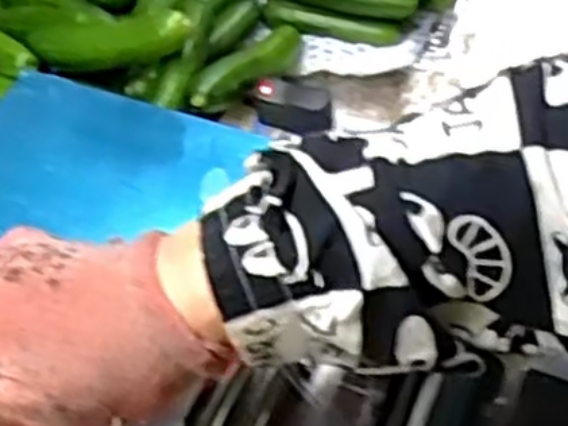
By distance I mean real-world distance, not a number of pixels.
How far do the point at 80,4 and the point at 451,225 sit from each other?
1.619ft

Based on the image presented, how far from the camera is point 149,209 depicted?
44.9cm

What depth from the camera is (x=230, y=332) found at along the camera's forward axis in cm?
31.3

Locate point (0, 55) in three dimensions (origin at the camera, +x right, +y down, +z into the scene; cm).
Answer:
(-20.0, -11.1, 64.1)

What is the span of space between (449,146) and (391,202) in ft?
0.09

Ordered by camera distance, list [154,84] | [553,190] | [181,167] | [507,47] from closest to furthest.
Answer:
[553,190] → [181,167] → [154,84] → [507,47]

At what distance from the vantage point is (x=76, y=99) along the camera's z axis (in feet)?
1.62

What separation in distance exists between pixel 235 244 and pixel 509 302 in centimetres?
9.6

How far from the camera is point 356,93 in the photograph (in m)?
0.72

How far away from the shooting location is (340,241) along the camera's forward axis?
30.3 centimetres

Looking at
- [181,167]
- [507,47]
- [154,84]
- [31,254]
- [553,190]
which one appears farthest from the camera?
[507,47]

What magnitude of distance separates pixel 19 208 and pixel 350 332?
0.22 m

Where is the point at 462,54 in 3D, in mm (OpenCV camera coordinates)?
(143, -127, 733)

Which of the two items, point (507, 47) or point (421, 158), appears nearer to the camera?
point (421, 158)

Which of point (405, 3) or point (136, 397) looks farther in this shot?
point (405, 3)

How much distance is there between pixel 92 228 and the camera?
0.45 m

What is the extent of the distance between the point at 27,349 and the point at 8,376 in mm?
10

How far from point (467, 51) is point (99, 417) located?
20.25 inches

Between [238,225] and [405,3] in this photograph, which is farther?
[405,3]

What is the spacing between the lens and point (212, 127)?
476mm

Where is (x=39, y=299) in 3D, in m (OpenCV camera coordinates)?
(-0.084, 0.030, 0.318)

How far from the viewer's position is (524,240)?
30.5 cm

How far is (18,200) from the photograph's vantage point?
46.1cm
